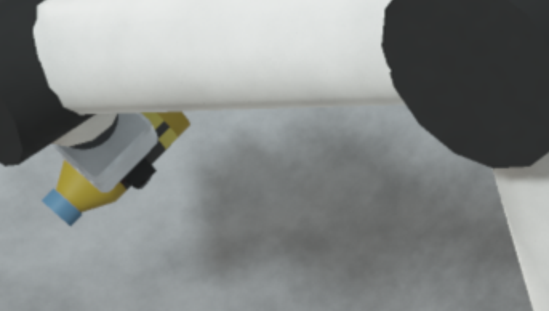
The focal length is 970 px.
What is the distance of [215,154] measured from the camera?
988 mm

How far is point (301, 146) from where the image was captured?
3.323 ft

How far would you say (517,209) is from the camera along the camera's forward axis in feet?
1.40

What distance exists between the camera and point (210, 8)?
45.7 cm

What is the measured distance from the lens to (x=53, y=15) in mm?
515

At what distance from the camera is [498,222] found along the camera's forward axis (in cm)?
116.0
